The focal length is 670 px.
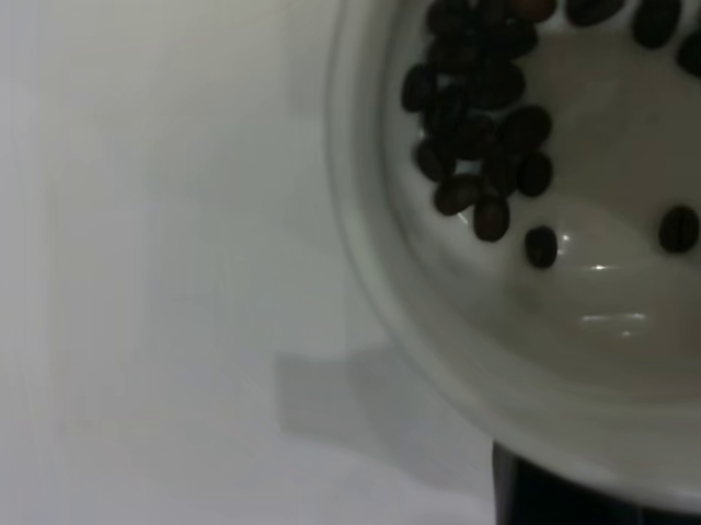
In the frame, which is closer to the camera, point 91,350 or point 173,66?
point 173,66

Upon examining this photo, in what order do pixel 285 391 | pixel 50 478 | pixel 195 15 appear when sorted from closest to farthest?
pixel 195 15 < pixel 285 391 < pixel 50 478

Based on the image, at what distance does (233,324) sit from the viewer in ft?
0.626

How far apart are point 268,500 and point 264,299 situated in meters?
0.064

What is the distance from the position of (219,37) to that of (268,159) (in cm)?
3.2

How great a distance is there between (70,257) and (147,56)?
0.207ft

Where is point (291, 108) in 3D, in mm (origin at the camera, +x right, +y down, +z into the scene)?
(-17, -42, 172)

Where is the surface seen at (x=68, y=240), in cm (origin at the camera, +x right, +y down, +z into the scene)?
(-8.4, -0.9, 19.5)

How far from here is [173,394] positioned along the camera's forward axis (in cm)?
20.0

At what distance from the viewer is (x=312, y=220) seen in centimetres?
17.9

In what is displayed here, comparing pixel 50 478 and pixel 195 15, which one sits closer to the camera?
pixel 195 15

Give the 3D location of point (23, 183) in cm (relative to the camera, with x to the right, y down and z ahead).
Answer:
(-9.5, -2.5, 19.4)

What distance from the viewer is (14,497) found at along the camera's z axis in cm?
22.2

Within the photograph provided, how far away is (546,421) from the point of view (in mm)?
108

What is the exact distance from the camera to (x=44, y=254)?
7.80 inches

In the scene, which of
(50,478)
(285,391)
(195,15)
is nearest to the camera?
(195,15)

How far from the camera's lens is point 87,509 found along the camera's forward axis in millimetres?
218

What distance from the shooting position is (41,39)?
182 mm

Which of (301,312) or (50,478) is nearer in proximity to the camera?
(301,312)

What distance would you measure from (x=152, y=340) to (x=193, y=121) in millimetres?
65

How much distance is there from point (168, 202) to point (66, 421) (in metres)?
0.081

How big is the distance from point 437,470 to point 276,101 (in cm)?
11.1

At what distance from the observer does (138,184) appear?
18.5 cm
